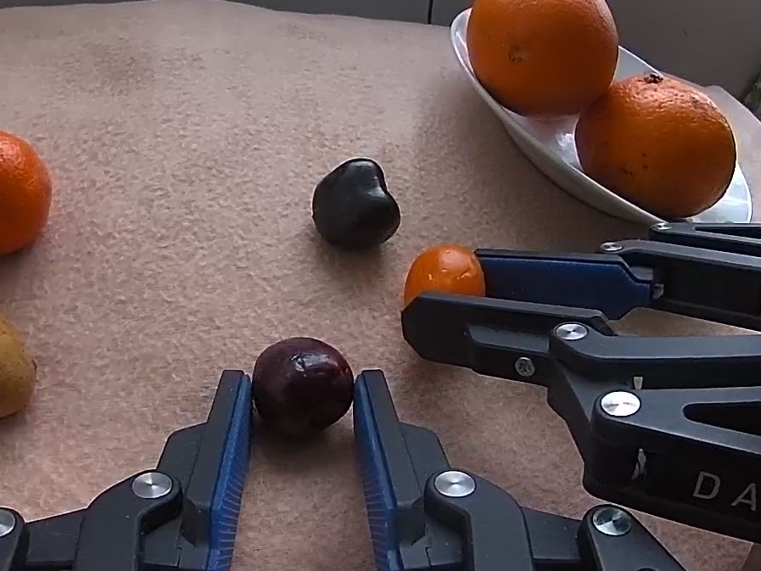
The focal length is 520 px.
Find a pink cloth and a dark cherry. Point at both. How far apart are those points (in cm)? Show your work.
Pink cloth: pixel (165, 172), depth ≈ 17.0 cm
Dark cherry: pixel (301, 378), depth ≈ 11.4 cm
Difference across the image ≈ 7.2 cm
Depth difference = 17.0 − 11.4 = 5.6 cm
Straight-line distance = √(difference across the image² + depth difference²) = √(7.2² + 5.6²) = 9.1 cm
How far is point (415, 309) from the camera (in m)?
0.134
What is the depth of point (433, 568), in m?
0.065
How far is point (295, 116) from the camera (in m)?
0.204
